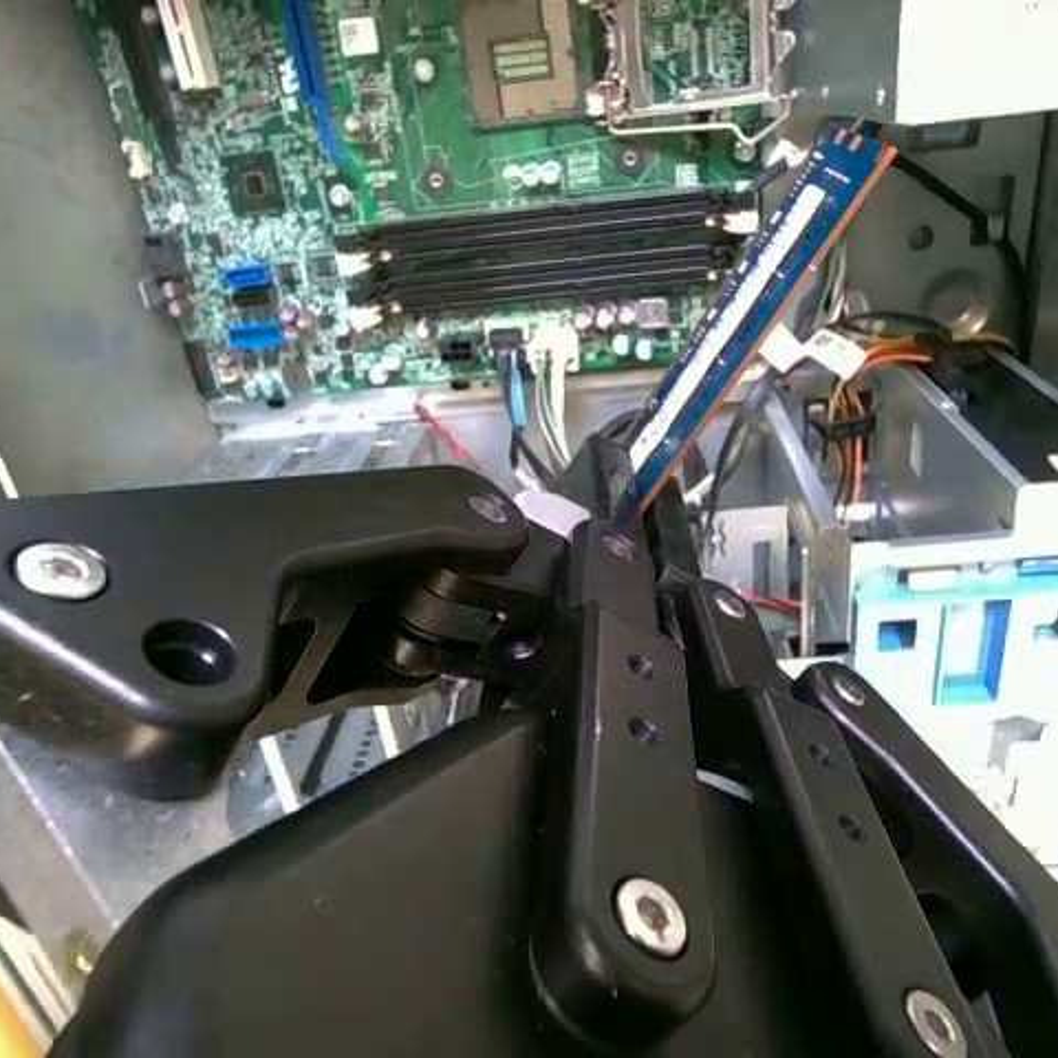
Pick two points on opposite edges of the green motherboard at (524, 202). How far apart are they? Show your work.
Actual span ≈ 23.5 cm
Opposite edges: (144, 202), (743, 202)
Apparent span = 743 - 144 = 599 px
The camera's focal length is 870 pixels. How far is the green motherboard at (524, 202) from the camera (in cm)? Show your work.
Depth = focal length × actual span / apparent span = 870 × 23.5 / 599 = 34.1 cm
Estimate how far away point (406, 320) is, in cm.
36.1
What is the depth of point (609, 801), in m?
0.072
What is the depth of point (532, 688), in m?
0.100
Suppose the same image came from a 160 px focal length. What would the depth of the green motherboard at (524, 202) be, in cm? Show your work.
Depth = focal length × actual span / apparent span = 160 × 23.5 / 599 = 6.3 cm
